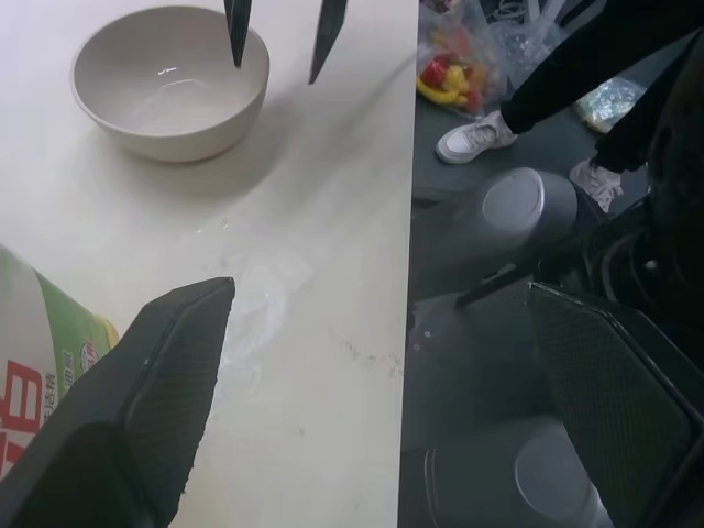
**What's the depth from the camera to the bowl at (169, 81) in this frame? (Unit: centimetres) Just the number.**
35.5

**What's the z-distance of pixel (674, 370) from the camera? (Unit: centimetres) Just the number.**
6.4

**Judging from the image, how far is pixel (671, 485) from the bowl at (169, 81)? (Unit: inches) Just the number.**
15.7

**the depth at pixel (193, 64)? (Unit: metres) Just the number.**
0.346

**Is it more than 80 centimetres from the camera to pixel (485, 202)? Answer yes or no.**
No

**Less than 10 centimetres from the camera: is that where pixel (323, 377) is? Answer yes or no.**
No

